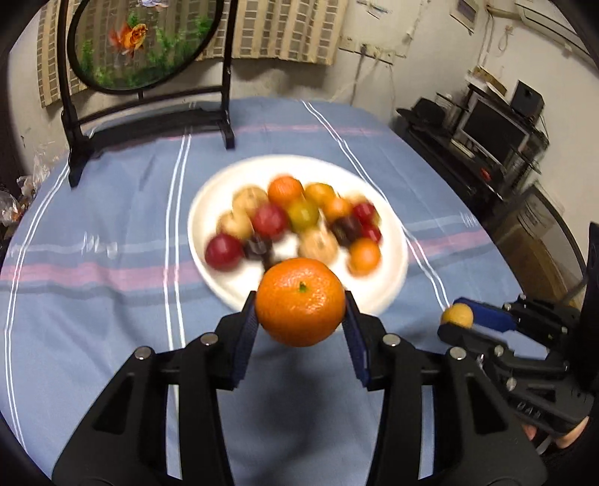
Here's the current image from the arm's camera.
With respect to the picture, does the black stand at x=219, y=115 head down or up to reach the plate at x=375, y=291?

down

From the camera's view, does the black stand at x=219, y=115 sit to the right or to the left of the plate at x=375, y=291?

left

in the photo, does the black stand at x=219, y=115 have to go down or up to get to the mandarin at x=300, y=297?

down

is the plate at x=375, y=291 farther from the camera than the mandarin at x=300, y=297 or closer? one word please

farther

